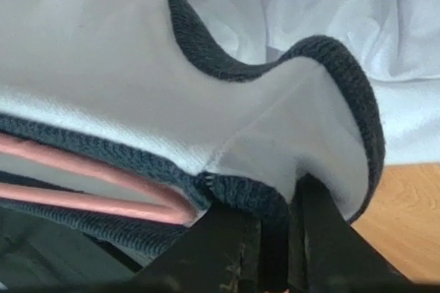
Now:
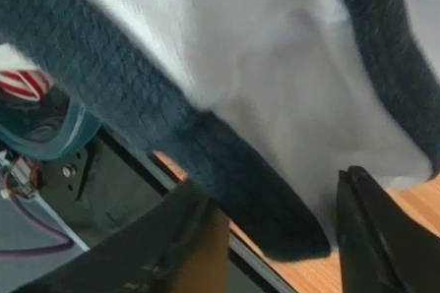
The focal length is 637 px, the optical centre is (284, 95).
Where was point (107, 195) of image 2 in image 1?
[4, 220]
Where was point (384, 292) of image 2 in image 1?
on the gripper
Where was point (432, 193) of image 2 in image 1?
hidden
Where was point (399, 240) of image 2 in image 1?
on the gripper
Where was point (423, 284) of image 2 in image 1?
on the gripper
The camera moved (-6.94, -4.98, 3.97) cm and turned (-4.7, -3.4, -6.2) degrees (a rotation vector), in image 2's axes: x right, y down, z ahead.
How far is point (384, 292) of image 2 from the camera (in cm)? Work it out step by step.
Same point in image 1: it moves with the camera, so can't triangulate
Estimated depth ≈ 7.0 cm
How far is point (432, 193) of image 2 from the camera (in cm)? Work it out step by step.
Same point in image 1: hidden, so can't triangulate
Estimated depth ≈ 37.1 cm
